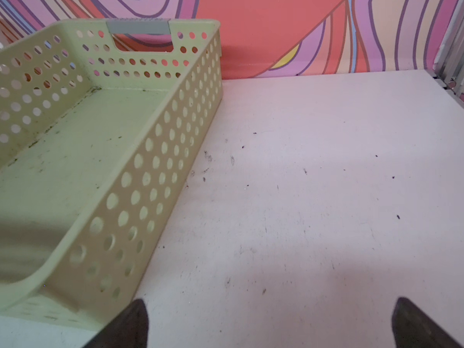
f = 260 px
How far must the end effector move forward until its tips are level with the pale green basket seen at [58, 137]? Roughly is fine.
Approx. 22 cm.
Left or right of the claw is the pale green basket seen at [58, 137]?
That's left.
